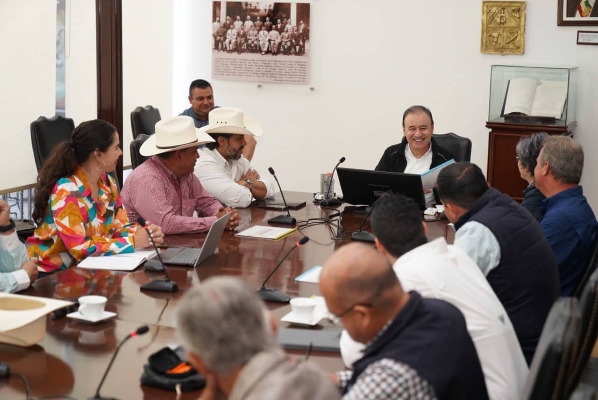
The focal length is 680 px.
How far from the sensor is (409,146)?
455 cm

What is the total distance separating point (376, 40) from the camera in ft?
20.1

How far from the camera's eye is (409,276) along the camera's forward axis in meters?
1.89

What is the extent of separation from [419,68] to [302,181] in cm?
151

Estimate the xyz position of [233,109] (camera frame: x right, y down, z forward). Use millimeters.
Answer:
(-407, -560, 4219)

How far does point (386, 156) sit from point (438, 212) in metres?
0.70

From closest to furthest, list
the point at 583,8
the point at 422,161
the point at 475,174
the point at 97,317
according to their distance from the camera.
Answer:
the point at 97,317
the point at 475,174
the point at 422,161
the point at 583,8

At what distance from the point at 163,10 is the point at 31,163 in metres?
2.32

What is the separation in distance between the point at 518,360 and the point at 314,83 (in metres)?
4.62

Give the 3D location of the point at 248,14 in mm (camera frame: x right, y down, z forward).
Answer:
(-474, -1730, 6355)

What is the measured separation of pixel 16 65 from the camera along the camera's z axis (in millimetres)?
4484

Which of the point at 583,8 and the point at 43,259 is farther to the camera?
the point at 583,8

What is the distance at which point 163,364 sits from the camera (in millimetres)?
1750

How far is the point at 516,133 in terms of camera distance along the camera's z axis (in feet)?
17.1

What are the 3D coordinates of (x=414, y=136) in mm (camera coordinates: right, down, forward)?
(751, -413, 4418)

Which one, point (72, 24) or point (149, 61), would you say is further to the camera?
point (149, 61)

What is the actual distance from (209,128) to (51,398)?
2.66 m

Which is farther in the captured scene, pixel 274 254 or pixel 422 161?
pixel 422 161

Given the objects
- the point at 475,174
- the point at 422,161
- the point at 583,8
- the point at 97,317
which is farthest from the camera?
the point at 583,8

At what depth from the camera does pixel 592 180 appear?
5.75 metres

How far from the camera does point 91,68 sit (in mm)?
5387

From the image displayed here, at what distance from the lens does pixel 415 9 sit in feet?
19.6

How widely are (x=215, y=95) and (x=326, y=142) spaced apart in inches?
46.8
